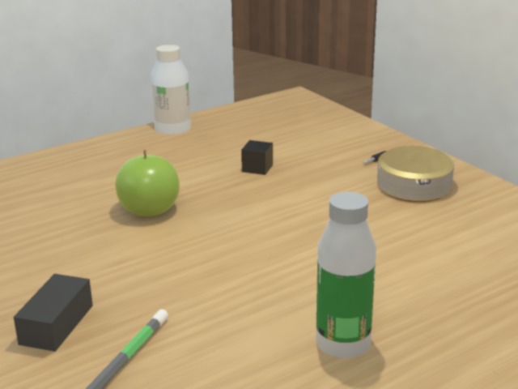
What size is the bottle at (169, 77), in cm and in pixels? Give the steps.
Physical span ≈ 11.6 cm
Endpoints: (167, 44), (173, 133)
Span in the image = √((173 - 167)² + (133 - 44)²) = 89 px
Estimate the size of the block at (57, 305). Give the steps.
Physical span ≈ 7.6 cm
Endpoints: (25, 345), (81, 278)
Span in the image = √((81 - 25)² + (345 - 278)²) = 87 px
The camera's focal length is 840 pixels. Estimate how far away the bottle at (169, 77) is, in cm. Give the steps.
Depth = focal length · physical span / span in the image = 840 · 11.6 / 89 = 109.5 cm
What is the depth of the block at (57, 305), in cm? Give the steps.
Depth = focal length · physical span / span in the image = 840 · 7.6 / 87 = 73.4 cm
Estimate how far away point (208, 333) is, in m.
0.720
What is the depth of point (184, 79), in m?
1.093
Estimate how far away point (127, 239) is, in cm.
86.6
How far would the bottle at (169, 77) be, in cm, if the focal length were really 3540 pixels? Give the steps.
Depth = focal length · physical span / span in the image = 3540 · 11.6 / 89 = 461.4 cm
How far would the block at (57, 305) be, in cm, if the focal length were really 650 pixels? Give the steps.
Depth = focal length · physical span / span in the image = 650 · 7.6 / 87 = 56.8 cm
